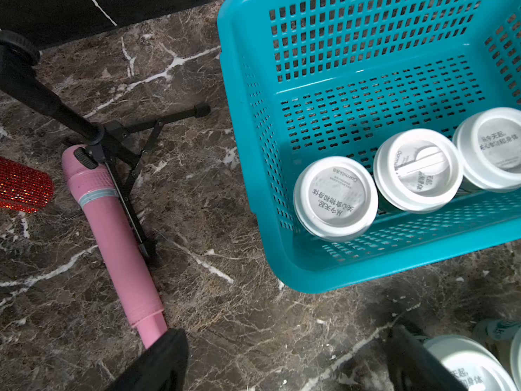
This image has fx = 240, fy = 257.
TCP lateral offset to the black tripod stand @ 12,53 = Left: 18 centimeters.
the basket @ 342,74 separation from fingertips = 31 centimeters.
the yogurt cup @ 335,189 distance from fingertips = 14 centimeters.
hand-cam up/down offset from the tool axis to the black tripod stand = Up: 10 centimeters.
